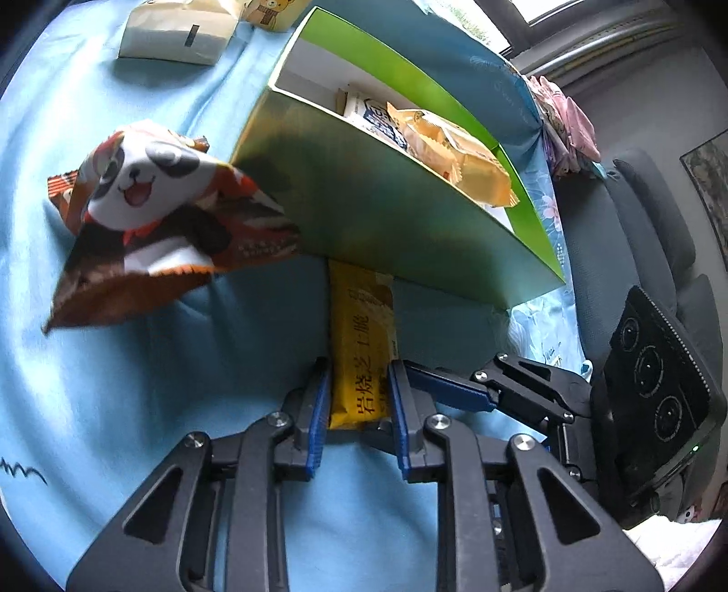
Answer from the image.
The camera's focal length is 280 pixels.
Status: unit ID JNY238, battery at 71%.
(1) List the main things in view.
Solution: A green box holding wrapped snacks, a panda snack bag, a yellow packet, other small packets, a blue cloth, black robot arm parts and a grey sofa are in view.
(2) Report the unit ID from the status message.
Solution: The unit ID is JNY238.
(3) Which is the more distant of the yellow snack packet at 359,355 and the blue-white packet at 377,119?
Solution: blue-white packet
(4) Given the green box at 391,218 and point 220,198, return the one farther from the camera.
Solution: green box at 391,218
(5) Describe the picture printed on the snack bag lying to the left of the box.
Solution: A smiling cartoon panda
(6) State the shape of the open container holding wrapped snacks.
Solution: Rectangular
